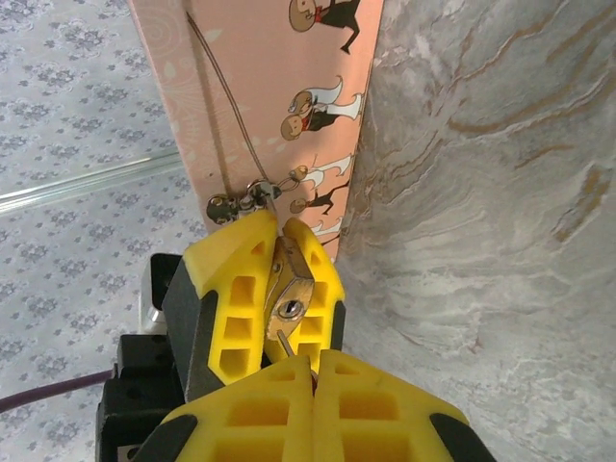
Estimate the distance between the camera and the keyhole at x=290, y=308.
13.1 cm
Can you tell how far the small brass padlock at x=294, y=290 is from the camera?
12.7 cm
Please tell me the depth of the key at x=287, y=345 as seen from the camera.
13.9 cm
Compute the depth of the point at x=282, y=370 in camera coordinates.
8.2 cm
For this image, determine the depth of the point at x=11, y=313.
69.9 cm
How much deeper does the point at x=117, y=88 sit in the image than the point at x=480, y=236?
52.2 cm
